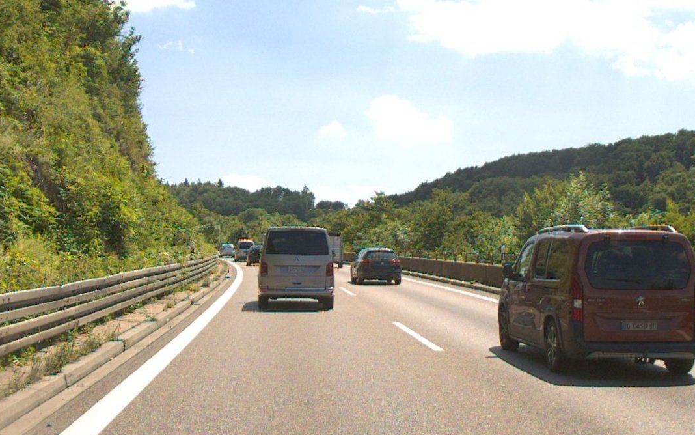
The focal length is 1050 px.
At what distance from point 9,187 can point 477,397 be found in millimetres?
15524

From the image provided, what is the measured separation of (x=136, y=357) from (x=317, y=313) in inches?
397

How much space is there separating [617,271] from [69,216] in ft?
66.3

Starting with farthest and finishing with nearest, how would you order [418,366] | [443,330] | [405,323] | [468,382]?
1. [405,323]
2. [443,330]
3. [418,366]
4. [468,382]

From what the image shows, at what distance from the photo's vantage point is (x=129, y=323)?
18156 millimetres

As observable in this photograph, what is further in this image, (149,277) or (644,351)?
(149,277)

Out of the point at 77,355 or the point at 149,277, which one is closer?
the point at 77,355

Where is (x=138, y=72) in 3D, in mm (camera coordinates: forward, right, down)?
(76477, -15244, -10074)

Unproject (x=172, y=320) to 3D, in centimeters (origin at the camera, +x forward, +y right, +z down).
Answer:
(2101, -352, 197)

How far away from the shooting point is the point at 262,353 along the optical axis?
14926 millimetres

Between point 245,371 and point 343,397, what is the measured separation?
242cm

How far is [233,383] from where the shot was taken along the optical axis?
38.2 feet

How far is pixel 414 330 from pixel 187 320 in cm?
469

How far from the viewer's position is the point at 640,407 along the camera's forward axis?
1028 centimetres

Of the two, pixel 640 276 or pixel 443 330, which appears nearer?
pixel 640 276

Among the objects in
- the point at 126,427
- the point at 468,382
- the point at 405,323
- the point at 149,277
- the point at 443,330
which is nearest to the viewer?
the point at 126,427

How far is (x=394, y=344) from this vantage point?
16538 mm

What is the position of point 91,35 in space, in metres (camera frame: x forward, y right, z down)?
(73.25, -17.90, -12.11)

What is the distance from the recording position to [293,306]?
2655cm

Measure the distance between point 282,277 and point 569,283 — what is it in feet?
40.8

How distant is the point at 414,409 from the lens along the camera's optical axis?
33.0 feet

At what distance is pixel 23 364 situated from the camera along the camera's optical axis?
461 inches

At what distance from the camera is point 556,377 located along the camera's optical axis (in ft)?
41.9
